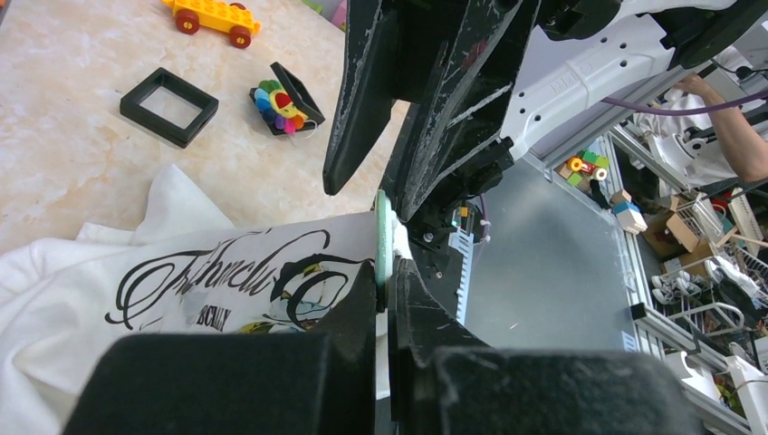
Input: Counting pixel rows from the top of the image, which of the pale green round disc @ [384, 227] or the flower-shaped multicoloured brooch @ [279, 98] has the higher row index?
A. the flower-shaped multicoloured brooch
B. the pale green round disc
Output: B
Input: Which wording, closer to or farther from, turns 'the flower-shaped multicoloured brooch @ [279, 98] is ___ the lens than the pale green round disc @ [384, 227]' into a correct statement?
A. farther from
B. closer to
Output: A
